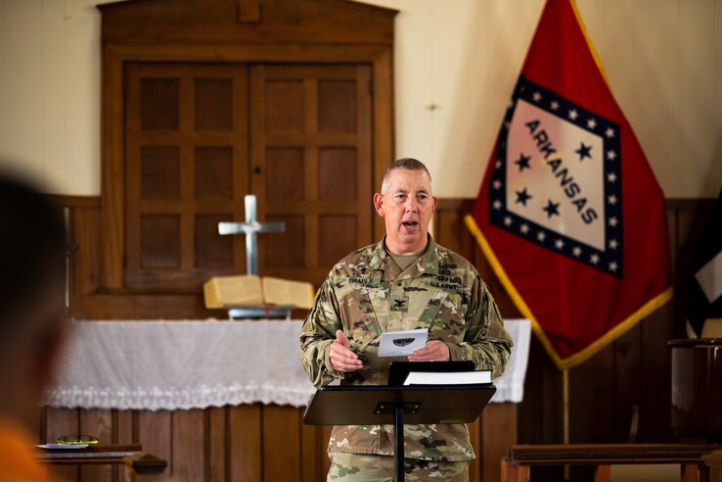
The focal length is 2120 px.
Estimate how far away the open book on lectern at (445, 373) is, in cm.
557.8
